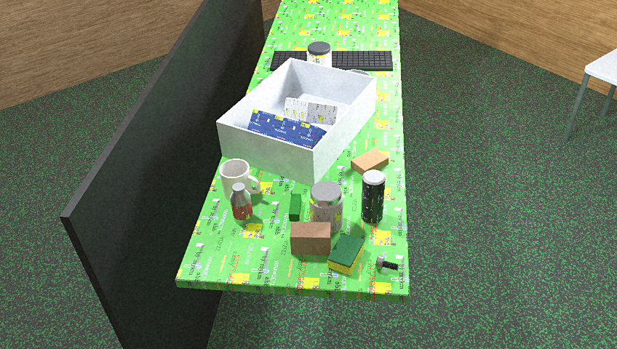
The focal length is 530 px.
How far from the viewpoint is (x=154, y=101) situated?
1462 millimetres

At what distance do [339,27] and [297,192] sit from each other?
99.3 cm

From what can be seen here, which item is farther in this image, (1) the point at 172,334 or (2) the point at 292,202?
(1) the point at 172,334

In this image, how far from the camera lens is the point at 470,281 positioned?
2.257m

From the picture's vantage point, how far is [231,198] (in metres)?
1.257

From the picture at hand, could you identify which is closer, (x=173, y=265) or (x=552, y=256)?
(x=173, y=265)

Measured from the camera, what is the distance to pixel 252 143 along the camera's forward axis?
1413mm

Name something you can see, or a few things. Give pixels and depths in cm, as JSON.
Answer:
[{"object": "keyboard", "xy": [343, 59], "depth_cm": 188.4}, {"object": "mug", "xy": [236, 170], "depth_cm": 138.8}, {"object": "can", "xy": [372, 196], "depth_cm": 121.8}, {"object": "sponge", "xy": [345, 254], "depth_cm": 117.0}]

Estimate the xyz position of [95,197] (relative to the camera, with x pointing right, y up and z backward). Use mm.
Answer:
(-470, -51, -1165)

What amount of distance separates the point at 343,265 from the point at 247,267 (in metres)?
0.219

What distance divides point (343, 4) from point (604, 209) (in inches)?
62.69

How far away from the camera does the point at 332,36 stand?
6.783ft

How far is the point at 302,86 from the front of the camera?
1736mm

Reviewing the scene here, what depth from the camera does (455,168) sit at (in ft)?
9.287

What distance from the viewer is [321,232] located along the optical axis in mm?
1185

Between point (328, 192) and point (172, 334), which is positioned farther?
point (172, 334)

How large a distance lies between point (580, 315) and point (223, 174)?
1606 millimetres

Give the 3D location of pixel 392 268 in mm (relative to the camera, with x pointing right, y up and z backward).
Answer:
(184, -207, -1157)
